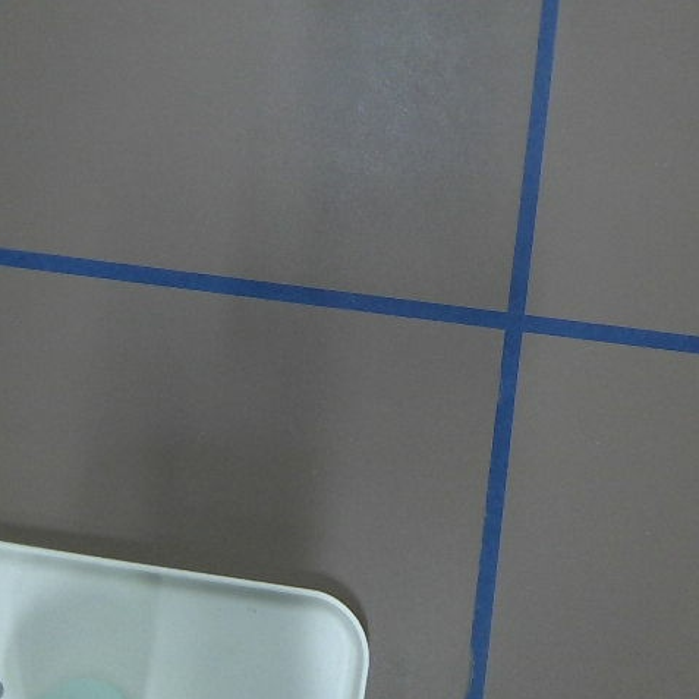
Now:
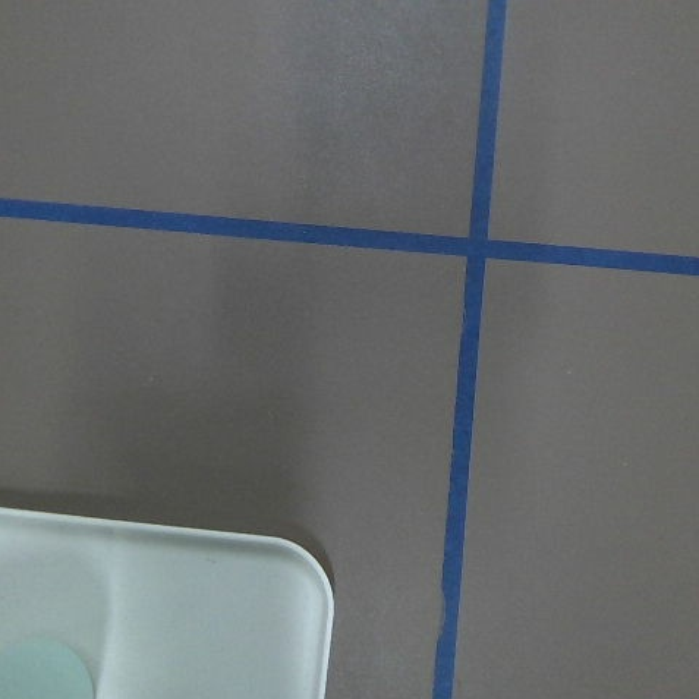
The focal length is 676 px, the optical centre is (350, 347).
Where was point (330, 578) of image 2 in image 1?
[366, 631]
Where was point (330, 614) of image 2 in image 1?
[365, 667]
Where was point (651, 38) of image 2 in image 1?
[683, 132]
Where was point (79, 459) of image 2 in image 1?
[131, 506]
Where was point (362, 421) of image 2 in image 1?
[400, 481]
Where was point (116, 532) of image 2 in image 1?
[163, 579]
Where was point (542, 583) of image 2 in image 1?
[567, 646]
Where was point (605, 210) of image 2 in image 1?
[636, 291]
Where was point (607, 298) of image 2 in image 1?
[636, 374]
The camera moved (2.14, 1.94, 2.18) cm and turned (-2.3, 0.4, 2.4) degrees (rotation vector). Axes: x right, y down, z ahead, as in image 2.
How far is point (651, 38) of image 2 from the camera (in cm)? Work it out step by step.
Same point in image 1: (683, 132)
Lens distortion: small
Corrected for the turn = (683, 132) rotated by (2.3, -0.4, -2.4) degrees = (672, 89)
Shift in y = 89 - 38 = 51 px
Pixels from centre = 89 - 347 = -258 px
Depth = (focal length * move down - pixels from centre * move ahead) / shift = (676 * 1.94 - (-258) * 2.18) / 51 = (1311.44 - (-562.44)) / 51 = 1873.88 / 51 = 36.7 cm
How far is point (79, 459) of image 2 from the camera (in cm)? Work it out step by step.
Same point in image 1: (131, 506)
Lens distortion: small
Corrected for the turn = (131, 506) rotated by (2.3, -0.4, -2.4) degrees = (134, 487)
Shift in x = 134 - 79 = 55 px
Pixels from centre = 134 - 350 = -216 px
Depth = (focal length * move right - pixels from centre * move ahead) / shift = (676 * 2.14 - (-216) * 2.18) / 55 = (1446.64 - (-470.88)) / 55 = 1917.52 / 55 = 34.9 cm
